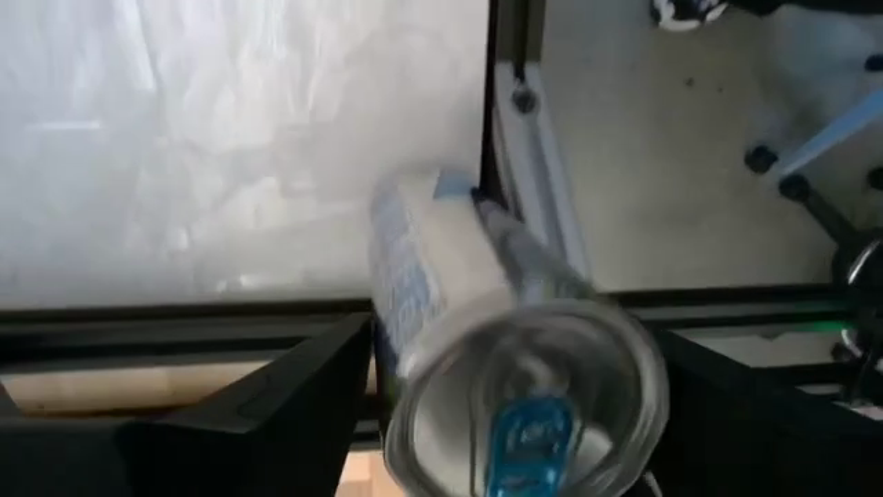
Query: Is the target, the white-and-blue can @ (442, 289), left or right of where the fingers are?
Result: Left
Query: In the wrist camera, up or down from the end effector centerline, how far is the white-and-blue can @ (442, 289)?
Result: Up: 0.019 metres
